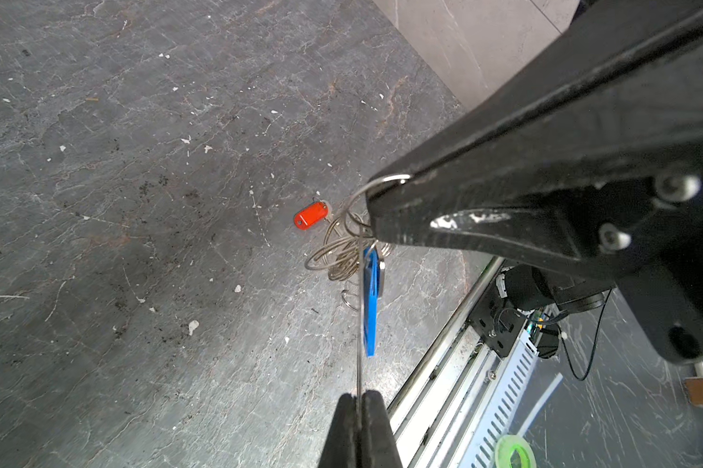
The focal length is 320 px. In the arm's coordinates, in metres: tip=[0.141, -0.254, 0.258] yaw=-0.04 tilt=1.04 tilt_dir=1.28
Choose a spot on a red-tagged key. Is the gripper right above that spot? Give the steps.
Red-tagged key: pixel (311, 215)
Spot straight below the gripper: (255, 425)
Gap right in the image ~ 0.034 m
Gap up in the image ~ 0.217 m
Image right, in the arm's axes = (cos(yaw), sin(yaw)) = (cos(-0.04), sin(-0.04)) = (0.999, -0.040)
Image up, in the arm's axes = (-sin(yaw), cos(yaw)) = (0.040, 0.999)
Move = gap right * image right + gap up * image up = 0.034 * (0.999, -0.040) + 0.217 * (0.040, 0.999) = (0.043, 0.215) m
Goal = tip + move = (0.141, -0.254) + (0.043, 0.215) = (0.184, -0.039) m
Length of the move = sqrt(0.043**2 + 0.215**2) = 0.219 m
Lined up (within 0.02 m)? 0.219 >= 0.02, so no
